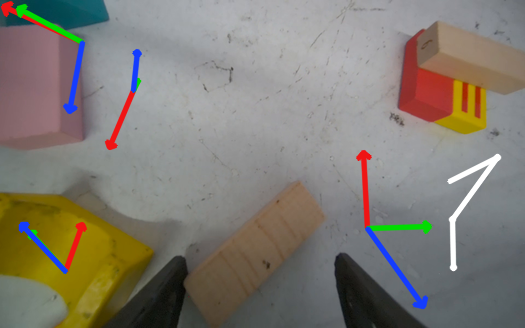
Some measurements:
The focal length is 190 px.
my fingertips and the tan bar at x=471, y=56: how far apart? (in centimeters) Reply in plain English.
The gap is 18.1 centimeters.
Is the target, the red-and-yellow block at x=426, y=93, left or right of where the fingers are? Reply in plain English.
Right, no doubt.
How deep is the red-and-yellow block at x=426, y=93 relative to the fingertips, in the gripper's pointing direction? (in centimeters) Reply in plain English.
The red-and-yellow block at x=426, y=93: 7.1 centimeters.
